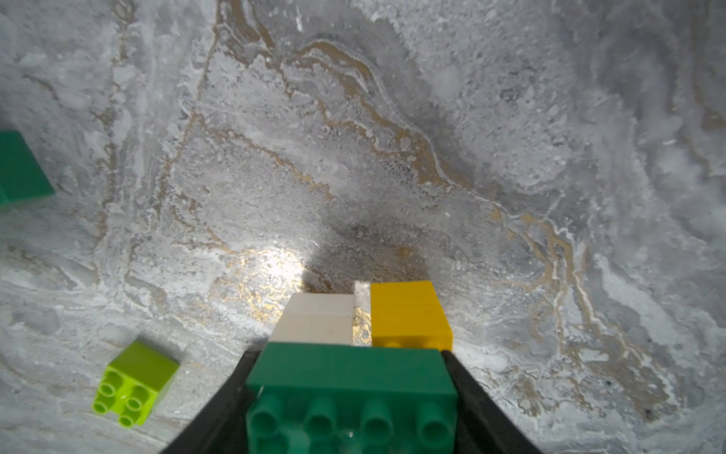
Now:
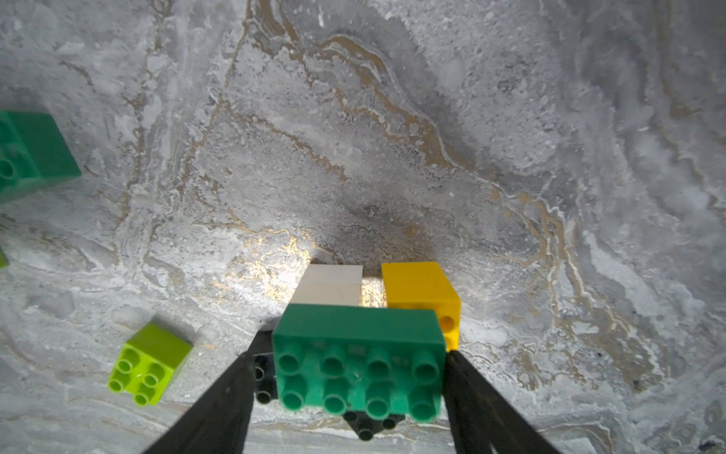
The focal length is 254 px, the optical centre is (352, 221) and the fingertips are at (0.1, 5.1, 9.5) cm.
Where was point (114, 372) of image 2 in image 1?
[98, 394]
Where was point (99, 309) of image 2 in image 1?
[84, 327]
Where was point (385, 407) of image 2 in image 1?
out of view
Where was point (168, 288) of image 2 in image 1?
[151, 308]
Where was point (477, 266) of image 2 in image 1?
[475, 290]
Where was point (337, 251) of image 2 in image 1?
[324, 273]
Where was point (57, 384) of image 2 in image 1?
[49, 397]
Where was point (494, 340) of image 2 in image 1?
[493, 365]
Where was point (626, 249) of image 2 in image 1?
[643, 273]
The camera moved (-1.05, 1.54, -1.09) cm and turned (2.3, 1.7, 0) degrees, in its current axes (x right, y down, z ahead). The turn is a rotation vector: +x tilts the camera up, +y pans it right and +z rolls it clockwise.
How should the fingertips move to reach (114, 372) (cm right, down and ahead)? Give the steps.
Match in image 1: (98, 394)
Lens distortion: small
Corrected for the turn = (98, 394) rotated by (-2.3, -1.7, 0) degrees = (75, 415)
Disparity in y = 415 - 372 = 43 px
Pixels from centre = 415 - 221 = 194 px
Depth = (focal length × move down - pixels from centre × move ahead) / disparity = (254 × 1.54 - 194 × (-1.09)) / 43 = (391.16 - (-211.46)) / 43 = 602.62 / 43 = 14.0 cm
Right of the camera ≈ -13.1 cm
Down from the camera ≈ 7.8 cm
Offset = (right, down, depth) - fingertips = (-13.1, 7.8, 14.0) - (0.1, 5.1, 9.5) = (-13.2, 2.7, 4.5) cm
Would the fingertips close on that exact spot? no
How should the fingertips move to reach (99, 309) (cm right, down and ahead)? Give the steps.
Match in image 1: (84, 327)
Lens distortion: small
Corrected for the turn = (84, 327) rotated by (-2.3, -1.7, 0) degrees = (62, 343)
Disparity in x = 62 - 99 = -37 px
Pixels from centre = 62 - 352 = -290 px
Depth = (focal length × move right - pixels from centre × move ahead) / disparity = (254 × (-1.05) - (-290) × (-1.09)) / (-37) = (-266.7 - 316.1) / (-37) = -582.8 / (-37) = 15.8 cm
Right of the camera ≈ -15.7 cm
Down from the camera ≈ 5.1 cm
Offset = (right, down, depth) - fingertips = (-15.7, 5.1, 15.8) - (0.1, 5.1, 9.5) = (-15.8, 0.0, 6.3) cm
Would the fingertips close on that exact spot? no
